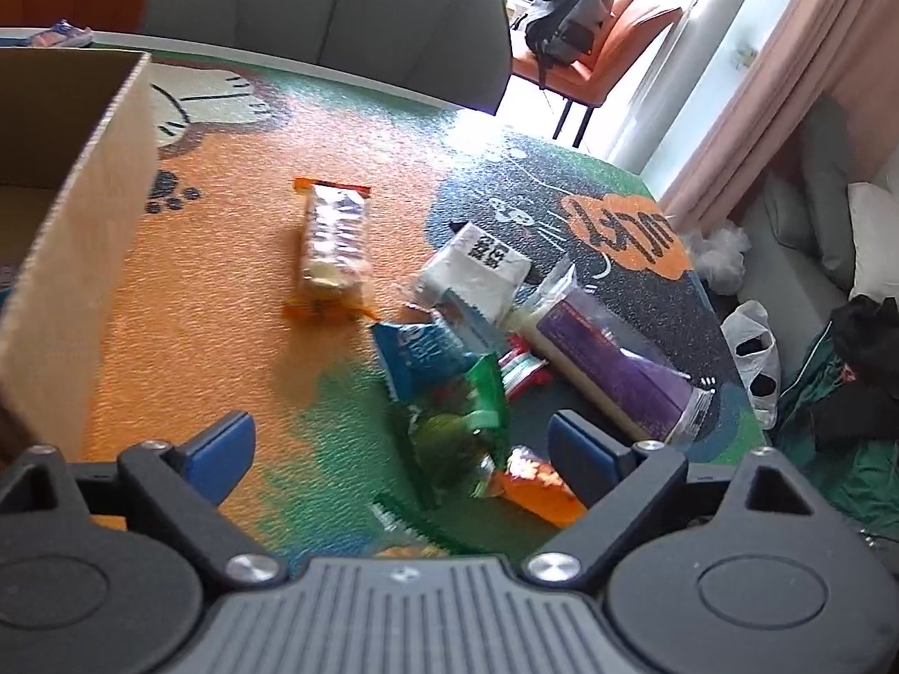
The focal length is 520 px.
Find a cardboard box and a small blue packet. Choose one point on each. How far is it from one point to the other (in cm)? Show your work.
Cardboard box: pixel (0, 155), depth: about 22.9 cm
Small blue packet: pixel (419, 355), depth: about 24.6 cm
Gap across the image: about 27.1 cm
Depth gap = 24.6 - 22.9 = 1.7 cm
Total distance = sqrt(gap across the image^2 + depth gap^2) = sqrt(27.1^2 + 1.7^2) = 27.2 cm
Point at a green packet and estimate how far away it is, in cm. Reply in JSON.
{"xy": [450, 432], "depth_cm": 21.2}
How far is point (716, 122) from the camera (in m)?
1.501
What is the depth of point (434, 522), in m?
0.212
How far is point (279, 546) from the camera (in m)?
0.186
